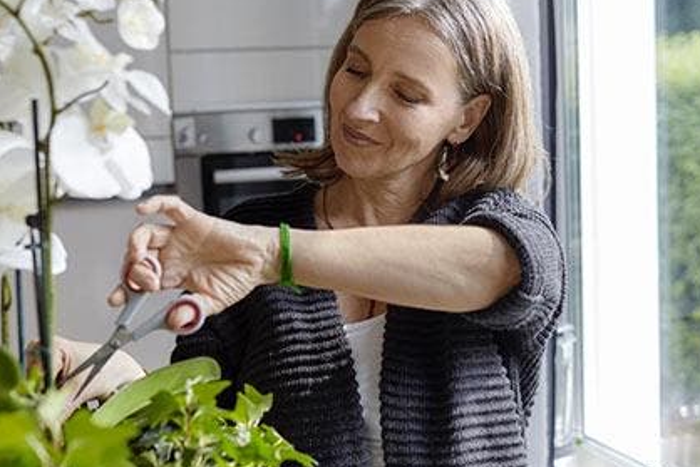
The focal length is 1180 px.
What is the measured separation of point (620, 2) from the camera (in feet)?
6.48

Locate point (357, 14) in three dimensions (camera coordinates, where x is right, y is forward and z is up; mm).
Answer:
(8, 1217, 225)

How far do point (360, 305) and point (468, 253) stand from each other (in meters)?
0.24

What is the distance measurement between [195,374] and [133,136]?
0.49 ft

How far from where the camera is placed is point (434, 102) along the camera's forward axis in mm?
1155

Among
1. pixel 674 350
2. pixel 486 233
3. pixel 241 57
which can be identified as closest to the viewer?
pixel 486 233

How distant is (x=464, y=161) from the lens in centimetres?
125

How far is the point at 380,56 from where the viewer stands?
3.79 feet

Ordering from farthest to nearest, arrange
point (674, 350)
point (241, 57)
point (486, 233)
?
point (241, 57) > point (674, 350) > point (486, 233)

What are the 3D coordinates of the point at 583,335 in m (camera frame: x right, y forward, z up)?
(0.42, 2.11, -0.18)

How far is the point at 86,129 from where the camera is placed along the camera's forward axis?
0.53 m

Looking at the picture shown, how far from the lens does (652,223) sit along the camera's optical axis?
193 cm

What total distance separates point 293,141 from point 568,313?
74 centimetres

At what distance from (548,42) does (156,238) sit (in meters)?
1.05

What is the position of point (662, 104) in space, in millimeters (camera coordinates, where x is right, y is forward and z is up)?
(495, 1867, 204)

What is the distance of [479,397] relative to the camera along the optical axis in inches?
47.0

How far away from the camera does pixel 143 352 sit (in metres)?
2.47

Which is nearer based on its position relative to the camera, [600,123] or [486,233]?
[486,233]

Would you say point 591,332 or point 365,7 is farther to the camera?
point 591,332

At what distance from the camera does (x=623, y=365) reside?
2041 millimetres

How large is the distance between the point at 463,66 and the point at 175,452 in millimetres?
682

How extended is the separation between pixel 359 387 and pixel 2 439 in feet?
2.66

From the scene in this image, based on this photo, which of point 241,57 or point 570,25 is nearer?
point 570,25
